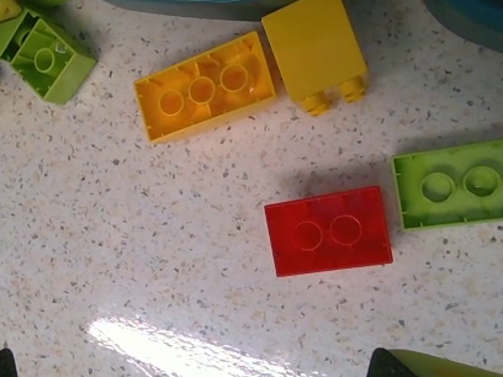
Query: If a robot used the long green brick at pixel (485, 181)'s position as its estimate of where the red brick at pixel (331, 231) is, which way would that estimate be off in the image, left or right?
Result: right
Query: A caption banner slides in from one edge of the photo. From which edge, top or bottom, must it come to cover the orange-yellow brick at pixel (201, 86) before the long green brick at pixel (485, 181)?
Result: top
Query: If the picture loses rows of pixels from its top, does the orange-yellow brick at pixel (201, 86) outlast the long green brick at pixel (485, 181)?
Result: no
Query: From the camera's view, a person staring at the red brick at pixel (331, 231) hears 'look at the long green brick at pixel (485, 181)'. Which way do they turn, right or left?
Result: right
